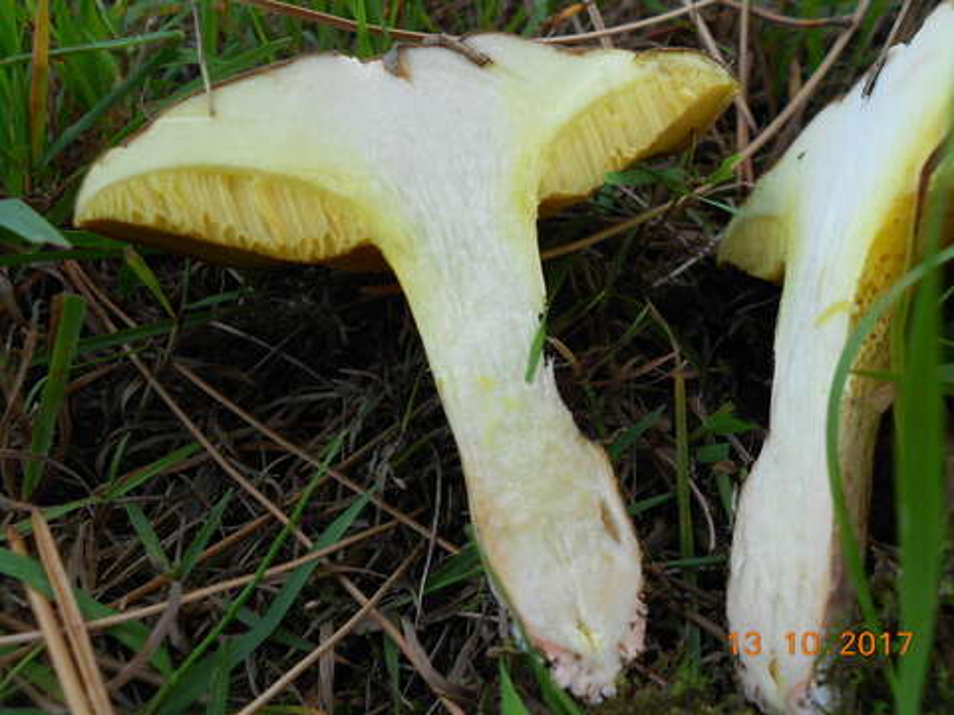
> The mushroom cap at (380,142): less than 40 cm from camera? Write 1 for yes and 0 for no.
1
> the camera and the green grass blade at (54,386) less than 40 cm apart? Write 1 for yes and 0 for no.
1
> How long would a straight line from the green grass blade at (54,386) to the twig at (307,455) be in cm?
Estimated: 3.7 cm.
